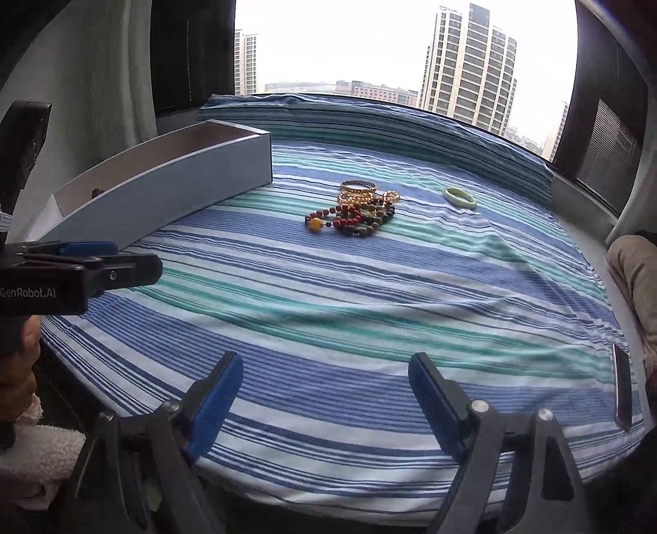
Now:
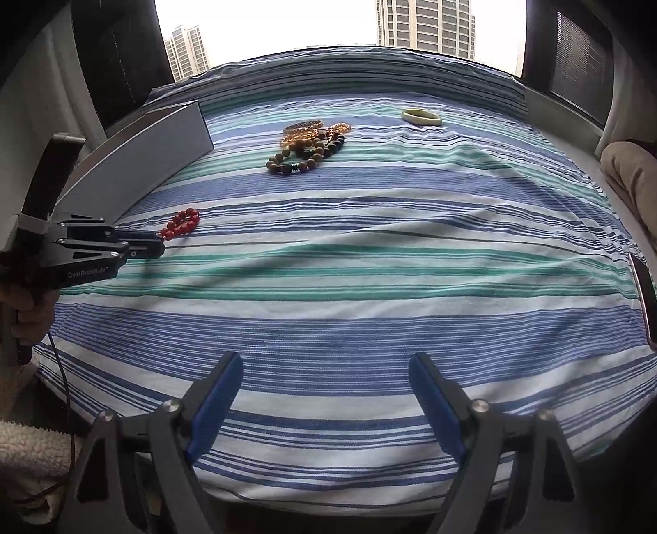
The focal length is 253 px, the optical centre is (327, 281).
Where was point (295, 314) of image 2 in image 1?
[349, 364]
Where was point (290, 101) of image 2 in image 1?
[344, 150]
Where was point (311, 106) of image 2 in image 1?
[364, 162]
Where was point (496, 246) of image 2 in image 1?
[501, 333]
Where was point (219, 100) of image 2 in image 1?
[276, 128]
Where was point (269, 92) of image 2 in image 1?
[326, 134]
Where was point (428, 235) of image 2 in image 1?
[453, 318]
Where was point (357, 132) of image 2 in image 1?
[405, 204]
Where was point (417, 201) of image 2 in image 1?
[448, 285]
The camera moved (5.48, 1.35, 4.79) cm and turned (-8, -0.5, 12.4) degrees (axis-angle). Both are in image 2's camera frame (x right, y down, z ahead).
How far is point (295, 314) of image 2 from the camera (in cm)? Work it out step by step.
Same point in image 1: (349, 364)
Lens distortion: small
Without the rotation = (349, 364) rotated by (8, 0.5, -12.4) degrees = (363, 320)
Disparity in x = 363 - 295 = 68 px
Pixels from centre = 363 - 327 = 36 px
Depth = (focal length * move right - pixels from centre * move ahead) / disparity = (253 * 5.48 - 36 * 4.79) / 68 = (1386.44 - 172.44) / 68 = 1214 / 68 = 17.9 cm
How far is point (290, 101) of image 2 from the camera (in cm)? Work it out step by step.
Same point in image 1: (344, 150)
Lens distortion: too large to triangulate
Depth by eye: about 49.7 cm
